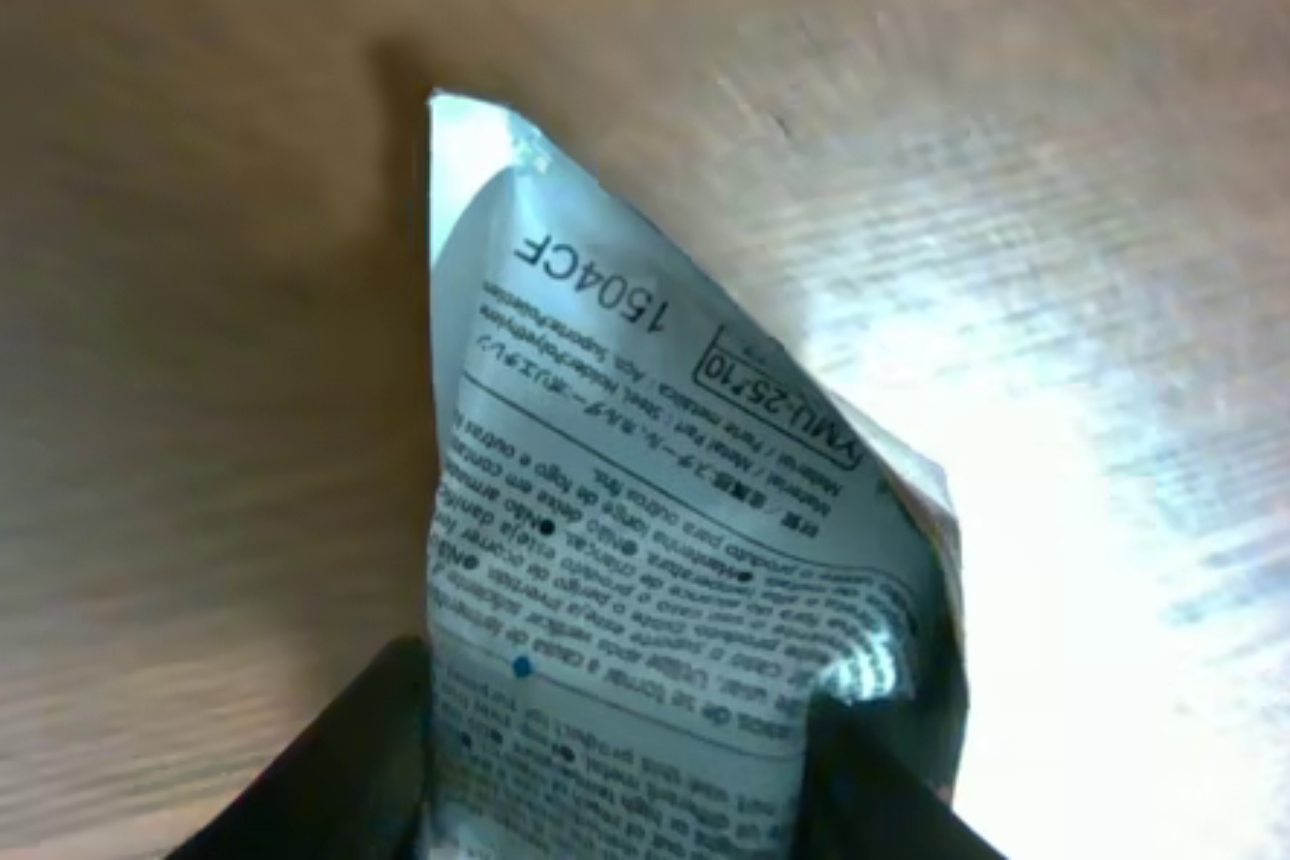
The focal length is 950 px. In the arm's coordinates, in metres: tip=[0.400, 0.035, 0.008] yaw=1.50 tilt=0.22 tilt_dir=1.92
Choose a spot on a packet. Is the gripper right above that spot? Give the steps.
Packet: pixel (692, 568)
Spot straight below the gripper: (588, 691)
Error right in the picture ≈ 0.007 m
Error up in the picture ≈ 0.020 m
Picture right, in the arm's axes = (cos(yaw), sin(yaw)) = (cos(1.50), sin(1.50)) = (0.071, 0.997)
Picture up, in the arm's axes = (-sin(yaw), cos(yaw)) = (-0.997, 0.071)
Move = error right × picture right + error up × picture up = 0.007 × (0.071, 0.997) + 0.020 × (-0.997, 0.071) = (-0.019, 0.008) m
Goal = tip + move = (0.400, 0.035) + (-0.019, 0.008) = (0.381, 0.043) m
Length of the move = √((-0.019)² + 0.008²) = 0.021 m
Lined up (within 0.02 m)? 0.021 ≥ 0.02, so no
